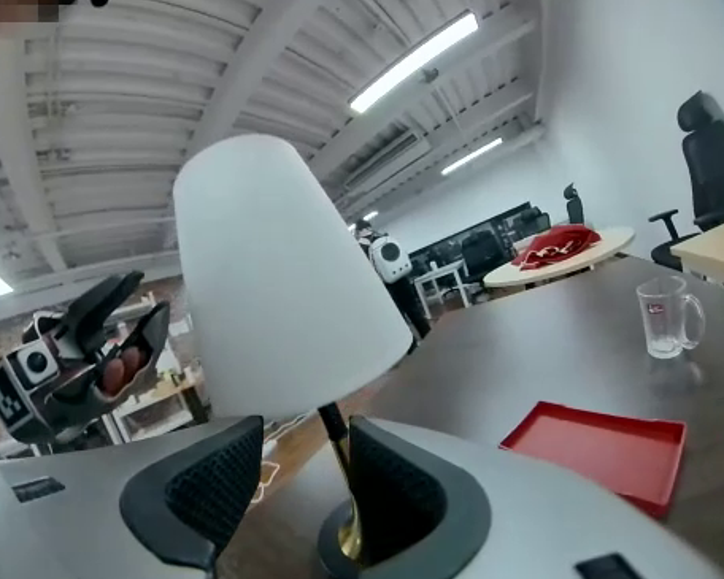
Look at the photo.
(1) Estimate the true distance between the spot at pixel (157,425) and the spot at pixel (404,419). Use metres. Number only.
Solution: 4.23
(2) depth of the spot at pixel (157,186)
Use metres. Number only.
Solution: 2.19
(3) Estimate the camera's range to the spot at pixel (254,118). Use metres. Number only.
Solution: 2.15
